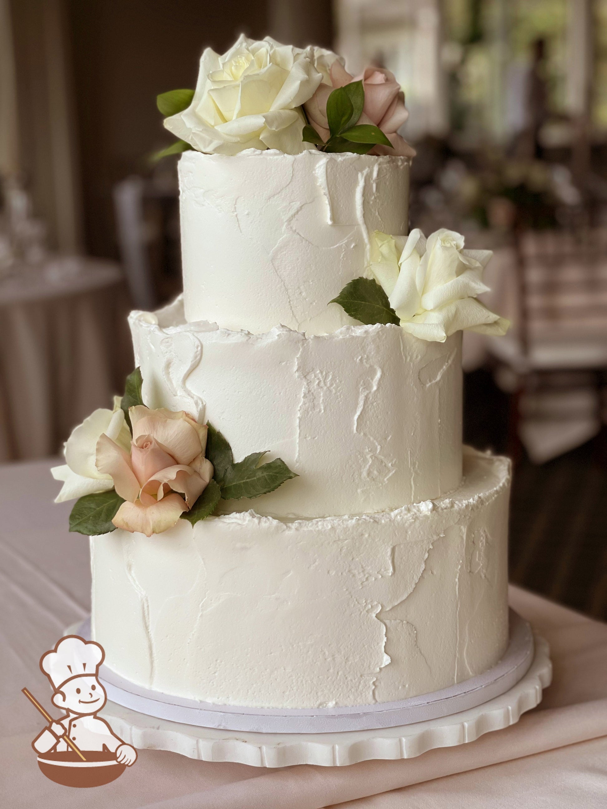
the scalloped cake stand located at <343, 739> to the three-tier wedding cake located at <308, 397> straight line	0.216m
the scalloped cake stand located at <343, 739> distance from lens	0.883m
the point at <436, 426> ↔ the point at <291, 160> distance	0.205m
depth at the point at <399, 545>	0.924m
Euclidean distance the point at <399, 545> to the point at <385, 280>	0.173m
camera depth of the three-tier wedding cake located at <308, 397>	0.916m
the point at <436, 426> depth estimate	0.966m
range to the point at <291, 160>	0.909m
